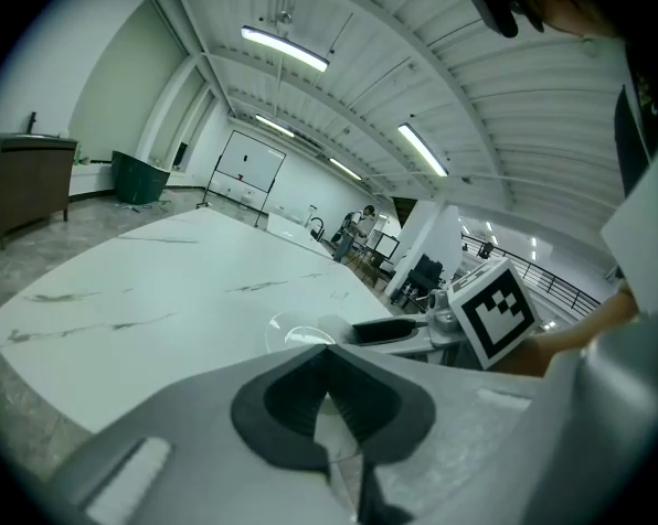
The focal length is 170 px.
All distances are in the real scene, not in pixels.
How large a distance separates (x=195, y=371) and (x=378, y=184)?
5.202 m

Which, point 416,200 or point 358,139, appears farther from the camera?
point 416,200

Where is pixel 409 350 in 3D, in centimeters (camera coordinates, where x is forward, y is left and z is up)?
(13.0, -7.1, -7.8)

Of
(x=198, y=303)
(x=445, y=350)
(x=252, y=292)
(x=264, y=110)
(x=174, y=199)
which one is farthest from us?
(x=264, y=110)

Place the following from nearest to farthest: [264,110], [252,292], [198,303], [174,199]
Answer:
[198,303]
[252,292]
[174,199]
[264,110]

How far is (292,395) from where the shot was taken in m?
0.081

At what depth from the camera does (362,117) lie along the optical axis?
247.4 centimetres

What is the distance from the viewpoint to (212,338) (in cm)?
16.2

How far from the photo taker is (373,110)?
7.091ft

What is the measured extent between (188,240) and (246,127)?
5.666 metres

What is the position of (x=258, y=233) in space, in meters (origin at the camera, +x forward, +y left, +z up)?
(0.629, 0.280, 0.117)

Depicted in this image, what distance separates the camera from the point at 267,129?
3.872m

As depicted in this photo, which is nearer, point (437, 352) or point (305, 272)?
point (437, 352)

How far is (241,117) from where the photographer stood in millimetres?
3665

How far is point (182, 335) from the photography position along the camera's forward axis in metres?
0.138

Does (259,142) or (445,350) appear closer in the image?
(445,350)

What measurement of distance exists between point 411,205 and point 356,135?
236.3cm

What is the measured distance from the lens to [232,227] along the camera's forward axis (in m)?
0.526

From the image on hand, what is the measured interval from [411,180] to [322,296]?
481.2cm

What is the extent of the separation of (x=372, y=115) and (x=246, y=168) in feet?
8.607

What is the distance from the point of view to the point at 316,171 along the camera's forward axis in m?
4.469

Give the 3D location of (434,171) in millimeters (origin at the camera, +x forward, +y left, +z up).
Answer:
(2954, -2254, 1937)

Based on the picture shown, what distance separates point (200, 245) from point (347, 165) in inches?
198.63
